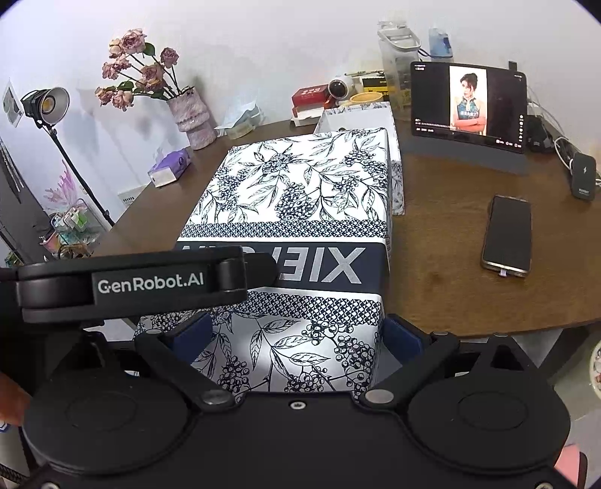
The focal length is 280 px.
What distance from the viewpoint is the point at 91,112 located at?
43.86 inches

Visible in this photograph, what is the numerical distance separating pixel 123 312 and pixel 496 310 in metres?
0.376

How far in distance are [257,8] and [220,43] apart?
197 mm

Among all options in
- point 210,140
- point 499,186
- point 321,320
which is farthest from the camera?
point 210,140

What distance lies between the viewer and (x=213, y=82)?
3.003 feet

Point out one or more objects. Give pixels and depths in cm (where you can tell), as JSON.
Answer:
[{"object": "phone", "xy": [506, 236], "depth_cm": 32.5}, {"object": "lid", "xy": [300, 187]}, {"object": "power bank", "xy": [584, 174]}, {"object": "tablet", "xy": [468, 101], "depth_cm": 49.2}]

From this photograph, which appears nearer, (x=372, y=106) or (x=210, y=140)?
(x=372, y=106)

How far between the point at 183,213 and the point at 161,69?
1.792ft

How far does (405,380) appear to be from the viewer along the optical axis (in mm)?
60

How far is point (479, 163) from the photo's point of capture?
1.557 feet

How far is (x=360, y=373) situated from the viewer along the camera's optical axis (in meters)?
0.103

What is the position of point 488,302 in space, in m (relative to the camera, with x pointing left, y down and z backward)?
(-0.248, 0.072, -0.289)

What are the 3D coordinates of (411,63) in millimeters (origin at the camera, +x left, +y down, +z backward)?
(-293, -458, -537)

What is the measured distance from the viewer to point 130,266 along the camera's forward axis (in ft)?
0.211

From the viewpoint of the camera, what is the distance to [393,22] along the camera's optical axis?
0.503m

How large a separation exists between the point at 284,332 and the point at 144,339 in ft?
0.193

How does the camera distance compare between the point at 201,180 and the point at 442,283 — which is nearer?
the point at 442,283

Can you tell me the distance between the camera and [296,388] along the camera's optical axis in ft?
0.346
